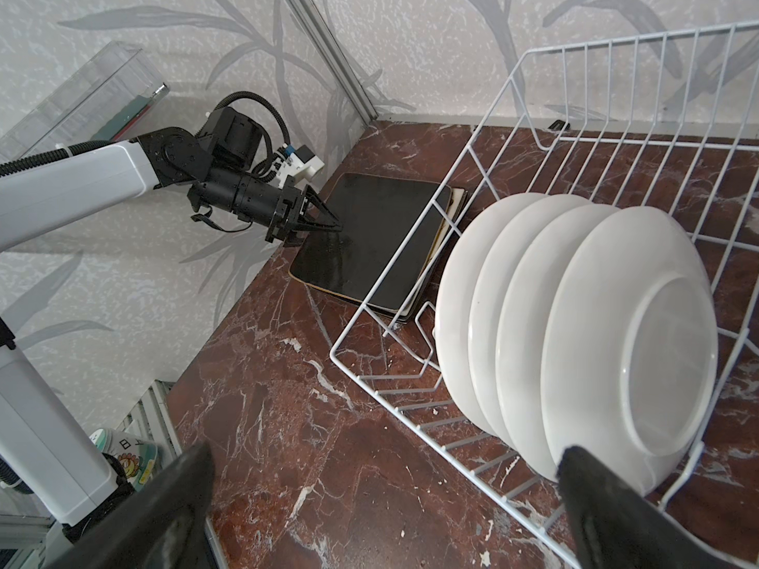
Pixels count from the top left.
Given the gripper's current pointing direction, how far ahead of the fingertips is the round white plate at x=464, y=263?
About 6.6in
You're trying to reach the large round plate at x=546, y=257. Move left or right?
Right
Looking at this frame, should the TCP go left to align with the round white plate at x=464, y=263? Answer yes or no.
No
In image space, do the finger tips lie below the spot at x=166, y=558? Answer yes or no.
No
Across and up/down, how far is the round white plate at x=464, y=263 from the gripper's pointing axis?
2.5in to the right / 1.2in down
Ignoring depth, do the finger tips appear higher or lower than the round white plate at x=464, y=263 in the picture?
Lower
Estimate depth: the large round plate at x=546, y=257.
About 9.1in
